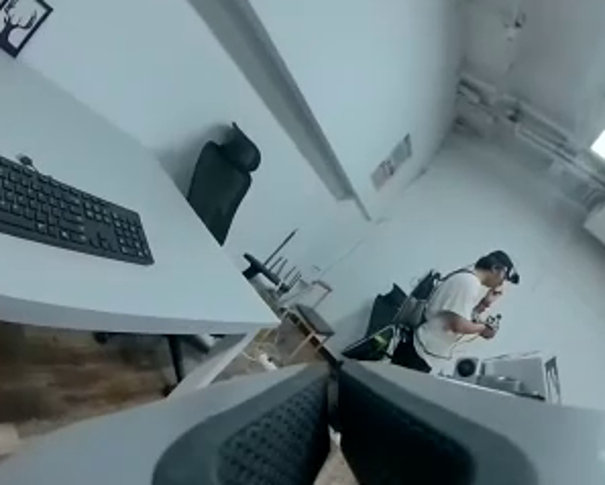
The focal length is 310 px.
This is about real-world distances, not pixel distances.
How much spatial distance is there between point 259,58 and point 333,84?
438 mm

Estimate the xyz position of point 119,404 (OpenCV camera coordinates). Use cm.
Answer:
(-72.0, 63.2, 105.9)

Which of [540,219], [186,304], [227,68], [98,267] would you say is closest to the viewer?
[98,267]

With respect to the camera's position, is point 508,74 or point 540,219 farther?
point 540,219

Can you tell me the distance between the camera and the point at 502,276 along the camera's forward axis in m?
1.71

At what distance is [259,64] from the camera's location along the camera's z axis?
1344 mm

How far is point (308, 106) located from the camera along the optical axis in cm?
157.1

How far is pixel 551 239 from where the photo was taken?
2573mm

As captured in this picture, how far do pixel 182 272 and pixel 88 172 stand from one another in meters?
0.33

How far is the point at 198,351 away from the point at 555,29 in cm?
300.4

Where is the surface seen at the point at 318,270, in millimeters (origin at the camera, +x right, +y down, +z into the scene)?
(168, 290, 3216)

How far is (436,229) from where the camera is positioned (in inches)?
117.09

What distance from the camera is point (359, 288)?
120.73 inches

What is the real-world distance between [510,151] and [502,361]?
3434 millimetres

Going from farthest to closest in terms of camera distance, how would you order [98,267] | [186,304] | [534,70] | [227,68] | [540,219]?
[540,219]
[534,70]
[227,68]
[186,304]
[98,267]

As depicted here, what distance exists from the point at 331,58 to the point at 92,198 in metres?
1.36

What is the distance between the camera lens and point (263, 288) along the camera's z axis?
2.43 metres

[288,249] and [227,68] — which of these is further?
[288,249]

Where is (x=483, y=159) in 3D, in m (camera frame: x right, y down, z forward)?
(1.988, -0.903, 2.967)

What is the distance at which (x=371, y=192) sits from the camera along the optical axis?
2.69m

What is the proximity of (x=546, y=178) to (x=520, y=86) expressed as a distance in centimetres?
115.7

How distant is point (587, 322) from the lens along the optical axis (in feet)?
7.49

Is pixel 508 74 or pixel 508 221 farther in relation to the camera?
pixel 508 221
